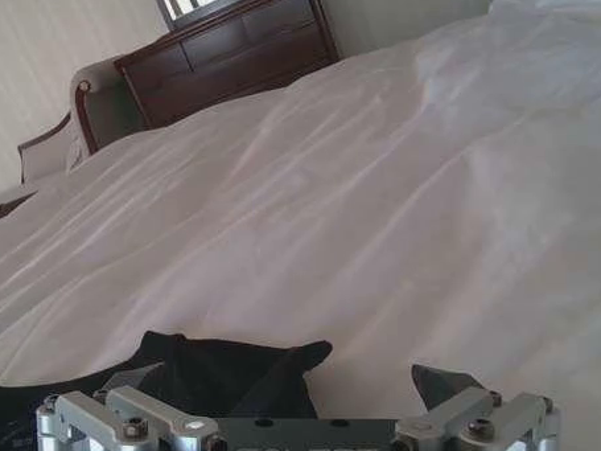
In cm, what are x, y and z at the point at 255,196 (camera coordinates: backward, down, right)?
(-57.2, -3.1, -5.0)

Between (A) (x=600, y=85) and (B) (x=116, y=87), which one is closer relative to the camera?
(A) (x=600, y=85)

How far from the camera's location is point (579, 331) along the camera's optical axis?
0.245 meters

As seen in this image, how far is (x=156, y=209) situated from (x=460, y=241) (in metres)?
0.421

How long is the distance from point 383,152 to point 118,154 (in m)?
0.884

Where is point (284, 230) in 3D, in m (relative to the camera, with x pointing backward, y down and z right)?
(-0.448, 0.005, -0.014)

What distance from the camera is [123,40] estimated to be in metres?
3.274

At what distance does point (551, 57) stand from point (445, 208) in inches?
12.24

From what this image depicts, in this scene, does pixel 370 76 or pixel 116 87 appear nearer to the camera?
pixel 370 76

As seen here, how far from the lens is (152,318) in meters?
0.394

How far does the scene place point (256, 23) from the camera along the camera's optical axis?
2.692 metres

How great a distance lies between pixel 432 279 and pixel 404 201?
0.364 ft

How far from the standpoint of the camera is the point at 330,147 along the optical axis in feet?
2.069

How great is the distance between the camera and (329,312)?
331 millimetres

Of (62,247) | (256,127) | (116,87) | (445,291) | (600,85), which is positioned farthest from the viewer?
(116,87)

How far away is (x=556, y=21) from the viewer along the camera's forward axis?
30.63 inches

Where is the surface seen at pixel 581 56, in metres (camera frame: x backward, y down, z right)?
(-0.571, -0.177, 0.294)

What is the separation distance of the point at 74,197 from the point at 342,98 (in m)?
0.541

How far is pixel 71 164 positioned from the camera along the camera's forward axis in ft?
9.721

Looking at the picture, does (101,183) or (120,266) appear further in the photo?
(101,183)

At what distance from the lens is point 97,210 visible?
2.545 feet

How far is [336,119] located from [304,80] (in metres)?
0.548

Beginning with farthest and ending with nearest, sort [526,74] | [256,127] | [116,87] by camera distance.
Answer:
[116,87] → [256,127] → [526,74]
